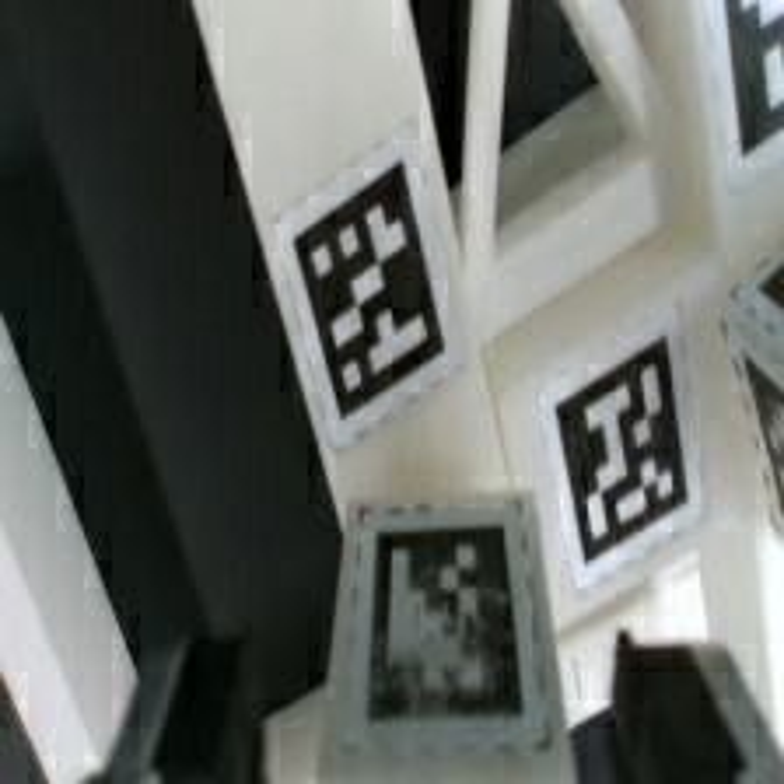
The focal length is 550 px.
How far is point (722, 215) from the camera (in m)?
0.09
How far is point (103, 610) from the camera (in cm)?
23.2
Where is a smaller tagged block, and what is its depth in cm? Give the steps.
Location: (362, 260)
Edge pixels: (295, 308), (445, 272)
Size in the image = √((445 − 295)² + (308 − 272)²) = 154 px
Actual size ≈ 2.6 cm
Distance = focal length × actual size ÷ size in the image = 550 × 2.6 ÷ 154 = 9.3 cm
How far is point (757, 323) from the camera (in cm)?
8.5
